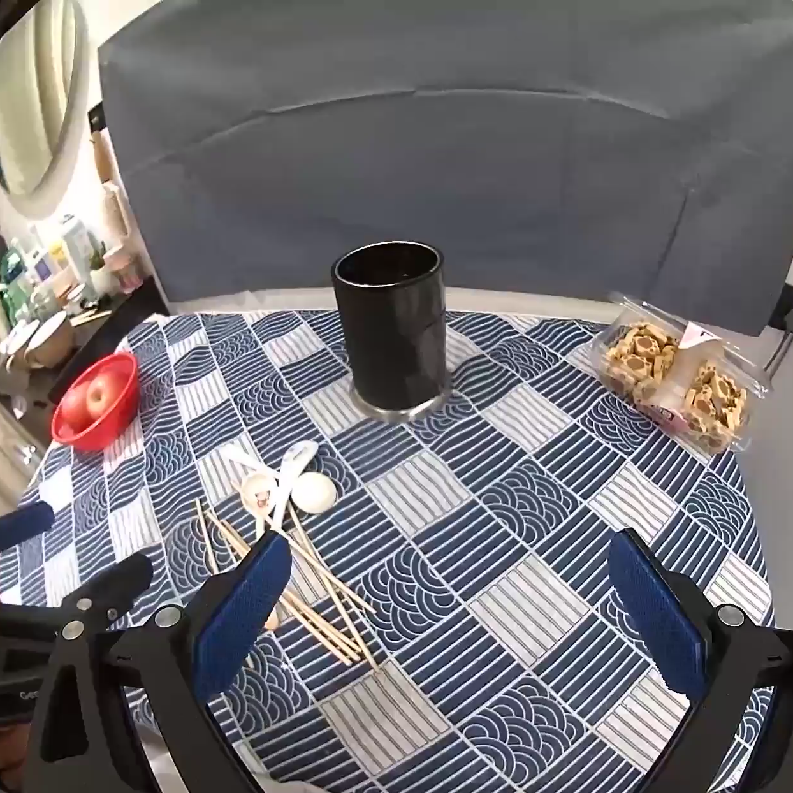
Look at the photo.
The tall black cylindrical holder at (x=390, y=298) width? Measure in inches. Digits only. 3.8
How far does the tall black cylindrical holder at (x=390, y=298) extend at its longest? Measure in inches. Digits only. 7.6
Between the tall black cylindrical holder at (x=390, y=298) and the red plastic basket at (x=121, y=412), what's the distance? Measure in inches. Digits only. 16.1
